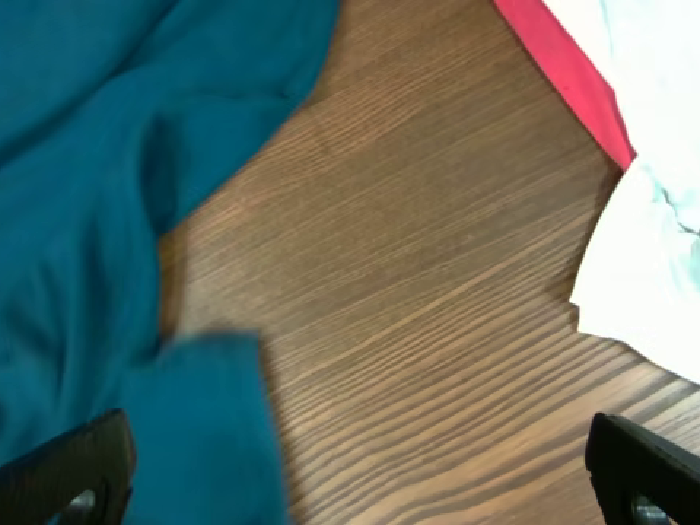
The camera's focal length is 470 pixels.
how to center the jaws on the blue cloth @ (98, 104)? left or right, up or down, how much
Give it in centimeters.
20.6 cm left / 3.2 cm up
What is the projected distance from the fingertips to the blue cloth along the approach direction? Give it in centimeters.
29.6 cm
